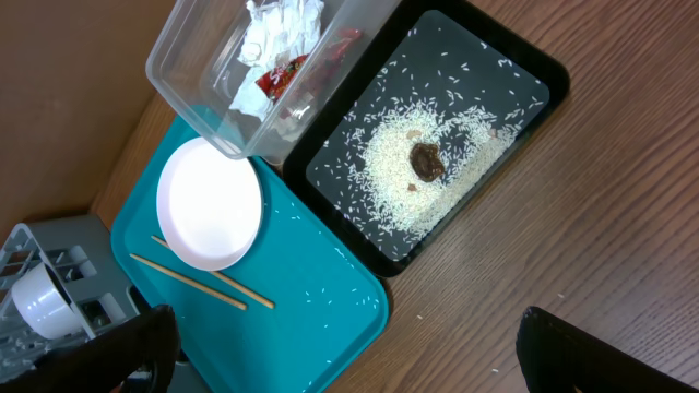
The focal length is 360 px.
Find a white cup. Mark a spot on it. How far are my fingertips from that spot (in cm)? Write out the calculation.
Where the fingertips would meet: at (345, 325), depth ≈ 9.5 cm
White cup: at (39, 296), depth ≈ 48.3 cm
Forward = object depth - fingertip depth = 48.3 - 9.5 = 38.8 cm
Right of the fingertips ≈ -42.2 cm
Down from the fingertips ≈ 10.5 cm
Total distance = sqrt(forward^2 + right^2 + down^2) = sqrt(38.8^2 + (-42.2)^2 + 10.5^2) = 58.3 cm
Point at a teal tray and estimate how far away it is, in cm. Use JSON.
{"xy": [260, 349], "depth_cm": 49.2}
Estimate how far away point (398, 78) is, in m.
0.41
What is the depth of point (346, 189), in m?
0.44
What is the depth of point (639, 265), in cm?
33.1
